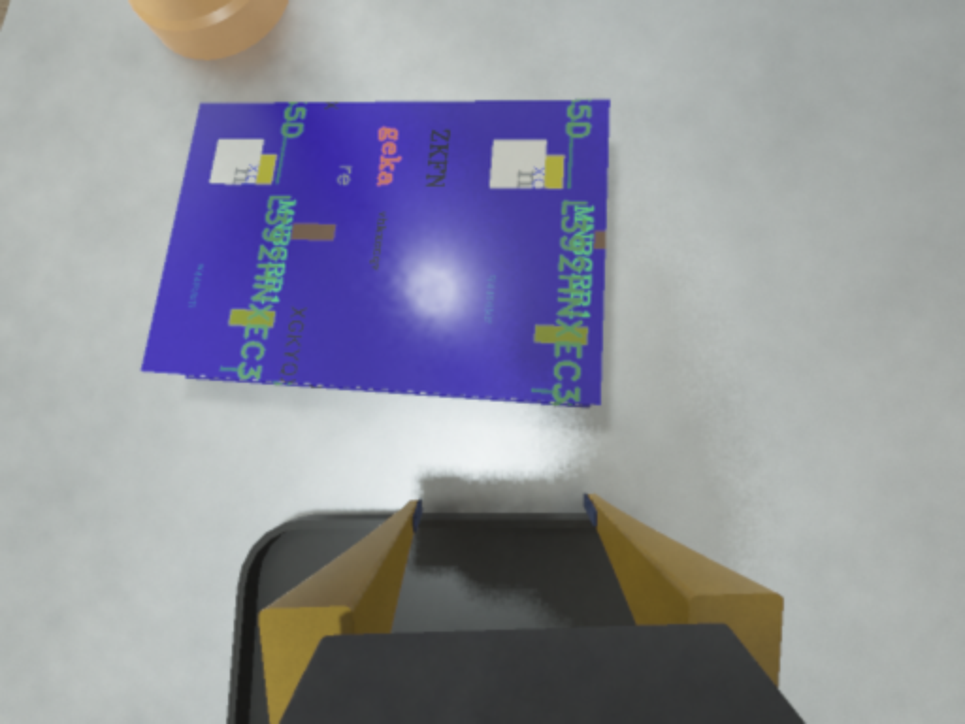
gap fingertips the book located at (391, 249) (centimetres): 11.8
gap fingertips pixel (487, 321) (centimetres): 7.5
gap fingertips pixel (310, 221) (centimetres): 15.0
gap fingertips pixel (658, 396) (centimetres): 8.3
